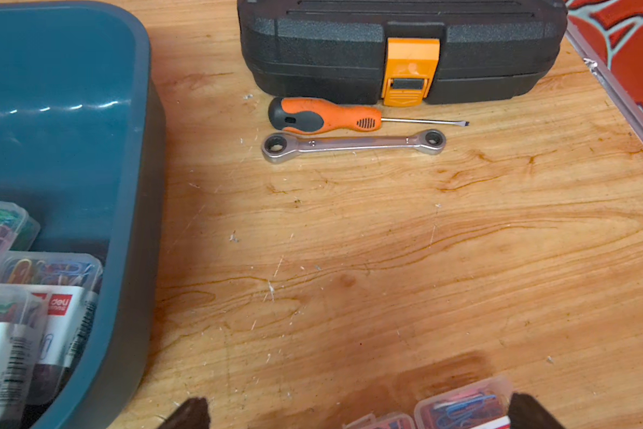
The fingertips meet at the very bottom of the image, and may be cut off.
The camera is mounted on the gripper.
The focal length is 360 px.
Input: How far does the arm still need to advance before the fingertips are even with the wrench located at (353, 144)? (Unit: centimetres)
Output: Around 20.4 cm to go.
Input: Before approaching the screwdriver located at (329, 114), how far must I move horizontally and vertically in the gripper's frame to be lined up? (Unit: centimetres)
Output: Shift 2.5 cm to the left and 2.7 cm up.
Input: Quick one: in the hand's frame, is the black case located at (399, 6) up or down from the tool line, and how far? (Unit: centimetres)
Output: The TCP, moving up or down in gripper coordinates to center on the black case located at (399, 6), needs to go 9.3 cm up.
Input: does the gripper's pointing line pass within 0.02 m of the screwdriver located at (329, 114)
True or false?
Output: False.
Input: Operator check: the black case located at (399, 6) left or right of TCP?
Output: Right, as far as I can tell.
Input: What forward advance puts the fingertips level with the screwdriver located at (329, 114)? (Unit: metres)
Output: Close to 0.205 m.
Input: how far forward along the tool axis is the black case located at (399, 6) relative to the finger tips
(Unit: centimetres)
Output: 22.4 cm along the approach axis.
